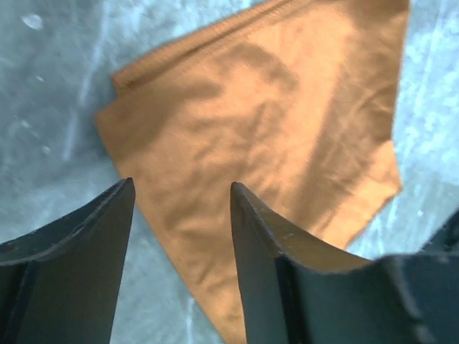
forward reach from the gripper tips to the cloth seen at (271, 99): 100 mm
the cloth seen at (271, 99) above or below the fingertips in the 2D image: above
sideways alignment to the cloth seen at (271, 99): 59 mm right
